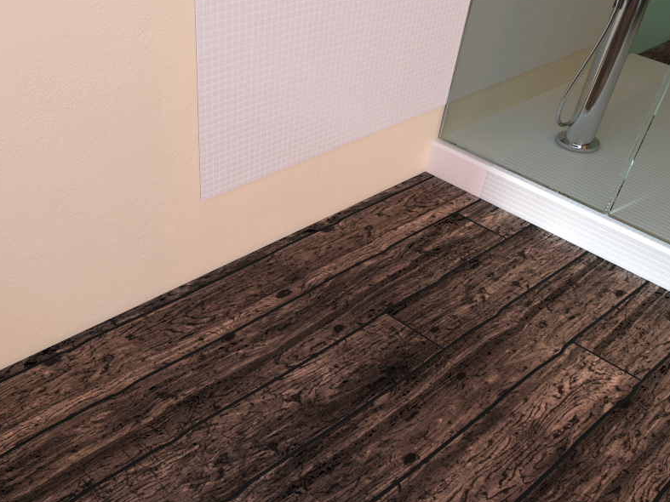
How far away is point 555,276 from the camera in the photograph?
2358mm

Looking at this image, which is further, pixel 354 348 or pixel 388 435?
pixel 354 348

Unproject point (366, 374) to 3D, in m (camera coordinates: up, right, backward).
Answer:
(-0.32, 0.08, -1.93)

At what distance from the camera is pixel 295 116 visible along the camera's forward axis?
2129 millimetres

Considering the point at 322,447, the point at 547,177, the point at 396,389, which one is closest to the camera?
the point at 322,447

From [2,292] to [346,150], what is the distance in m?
1.14

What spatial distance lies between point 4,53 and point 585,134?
65.7 inches

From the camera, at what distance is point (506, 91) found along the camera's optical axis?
98.2 inches

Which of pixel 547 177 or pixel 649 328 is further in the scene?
pixel 547 177

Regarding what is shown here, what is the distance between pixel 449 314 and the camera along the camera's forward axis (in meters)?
2.16

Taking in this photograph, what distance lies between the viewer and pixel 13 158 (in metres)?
1.54

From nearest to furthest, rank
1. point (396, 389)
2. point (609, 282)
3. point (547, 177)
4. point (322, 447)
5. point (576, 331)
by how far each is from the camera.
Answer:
point (322, 447), point (396, 389), point (576, 331), point (609, 282), point (547, 177)

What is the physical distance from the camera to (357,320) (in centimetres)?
210

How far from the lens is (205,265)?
7.18ft

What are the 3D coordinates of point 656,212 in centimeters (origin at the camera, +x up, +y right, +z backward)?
(11, 95, -230)

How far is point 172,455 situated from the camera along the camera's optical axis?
1662mm

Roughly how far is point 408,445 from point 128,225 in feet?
2.87

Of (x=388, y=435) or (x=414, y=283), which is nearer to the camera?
(x=388, y=435)

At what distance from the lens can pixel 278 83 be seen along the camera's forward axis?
2.02 meters

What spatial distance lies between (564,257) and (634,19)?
721 mm

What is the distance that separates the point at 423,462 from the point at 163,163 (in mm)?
951

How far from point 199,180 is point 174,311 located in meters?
0.37

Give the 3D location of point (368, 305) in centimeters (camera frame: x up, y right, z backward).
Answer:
(-16, 9, -216)
